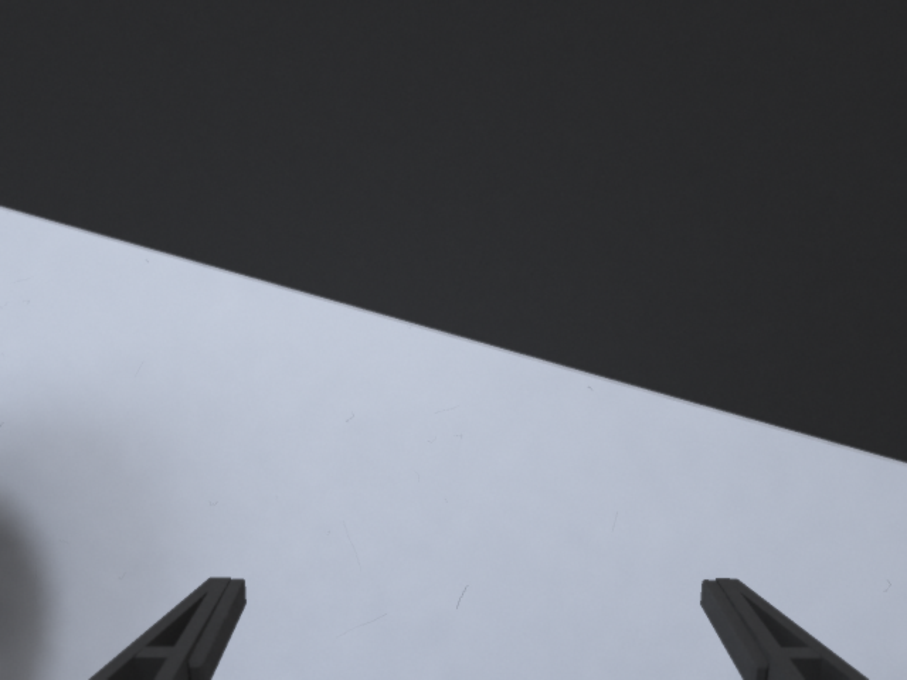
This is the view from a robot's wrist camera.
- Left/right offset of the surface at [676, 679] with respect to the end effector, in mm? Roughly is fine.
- right 61 millimeters
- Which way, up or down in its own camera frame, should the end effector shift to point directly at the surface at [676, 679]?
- down
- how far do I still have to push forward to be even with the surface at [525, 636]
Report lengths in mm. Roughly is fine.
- 102 millimeters
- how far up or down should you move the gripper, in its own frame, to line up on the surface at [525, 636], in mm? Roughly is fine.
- down 75 millimeters
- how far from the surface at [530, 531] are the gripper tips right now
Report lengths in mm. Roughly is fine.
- 132 millimeters
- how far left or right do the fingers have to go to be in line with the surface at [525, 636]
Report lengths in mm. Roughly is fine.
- right 19 millimeters
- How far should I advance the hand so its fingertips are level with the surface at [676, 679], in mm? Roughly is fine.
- 92 millimeters
